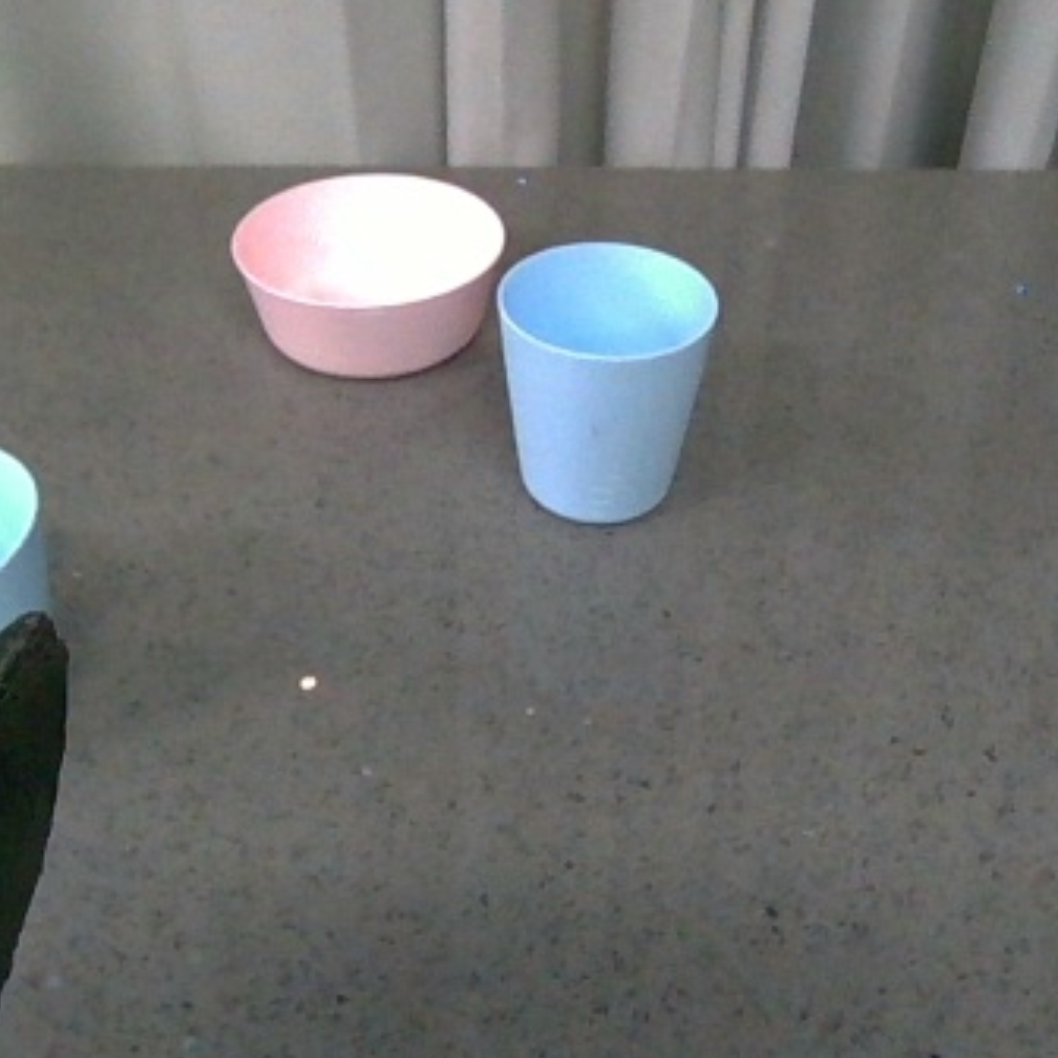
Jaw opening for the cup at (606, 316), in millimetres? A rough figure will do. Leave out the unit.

66

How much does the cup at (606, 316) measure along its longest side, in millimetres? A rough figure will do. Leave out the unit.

105

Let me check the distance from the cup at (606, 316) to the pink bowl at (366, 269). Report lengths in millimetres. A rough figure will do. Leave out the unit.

171

